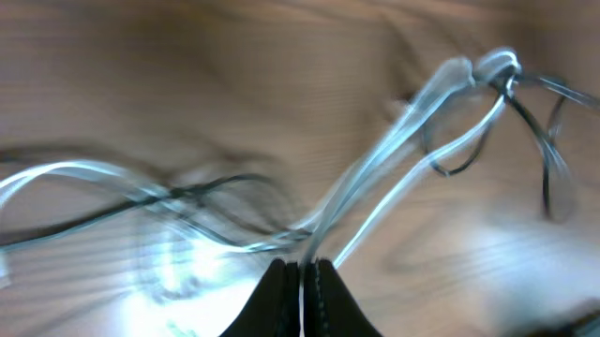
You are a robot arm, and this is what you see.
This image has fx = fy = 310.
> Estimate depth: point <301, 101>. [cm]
24.9
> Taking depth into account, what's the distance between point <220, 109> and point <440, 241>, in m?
0.254
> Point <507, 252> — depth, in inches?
14.2
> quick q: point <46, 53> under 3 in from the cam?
no
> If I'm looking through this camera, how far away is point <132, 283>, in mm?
210
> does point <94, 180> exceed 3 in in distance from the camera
yes
